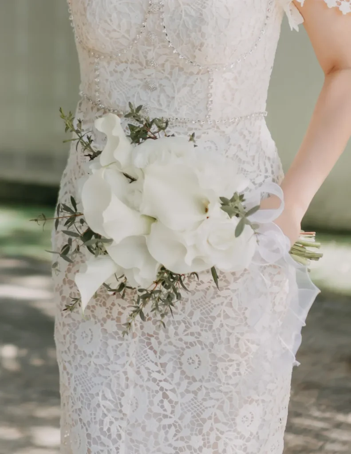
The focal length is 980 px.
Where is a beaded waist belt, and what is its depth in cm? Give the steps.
Location: (173, 119)
Edges: (80, 95), (264, 116)
Span in the image = √((264 − 80)² + (116 − 95)²) = 185 px
Actual span ≈ 28.7 cm
Depth = focal length × actual span / span in the image = 980 × 28.7 / 185 = 152.0 cm
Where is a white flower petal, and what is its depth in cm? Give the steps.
Location: (173, 196)
Edges: (147, 166), (198, 224)
Span in the image = √((198 − 147)² + (224 − 166)²) = 77 px
Actual span ≈ 9.7 cm
Depth = focal length × actual span / span in the image = 980 × 9.7 / 77 = 123.5 cm
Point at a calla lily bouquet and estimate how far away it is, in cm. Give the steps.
Location: (155, 215)
Edges: (59, 204), (305, 255)
Span in the image = √((305 − 59)² + (255 − 204)²) = 251 px
Actual span ≈ 32.6 cm
Depth = focal length × actual span / span in the image = 980 × 32.6 / 251 = 127.3 cm
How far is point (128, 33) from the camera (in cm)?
146.6
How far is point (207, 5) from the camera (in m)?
1.432
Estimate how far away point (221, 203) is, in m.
1.259
